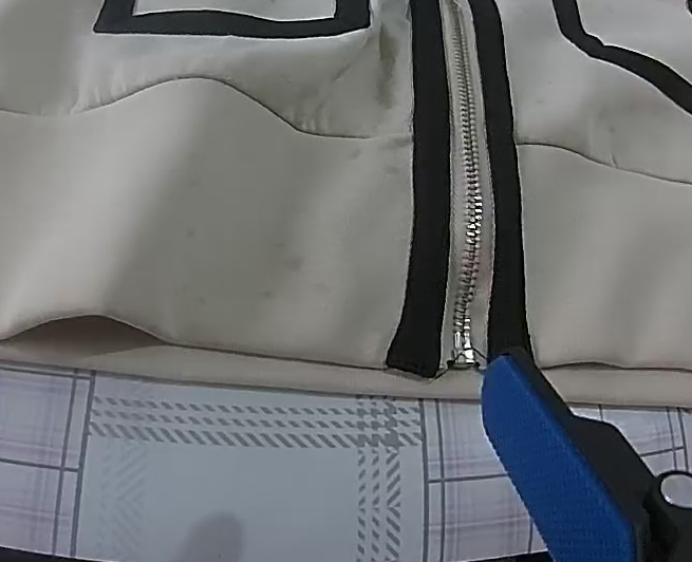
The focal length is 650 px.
[INFO] depth of pixel 584,157: 27.1 centimeters.
[INFO] measured distance pixel 583,81 to pixel 171,333: 21.3 centimeters.
[INFO] pixel 616,17 camera range: 31.8 centimeters.
[INFO] proximity winner pixel 171,333 vs pixel 679,382: Pixel 171,333.
[INFO] estimated 3D distance, pixel 616,17 to pixel 679,382: 20.1 centimeters.
[INFO] 3D distance between pixel 617,86 and pixel 584,157: 4.8 centimeters.
[INFO] pixel 617,86 observed depth: 28.4 centimeters.
[INFO] depth at pixel 671,285: 25.1 centimeters.
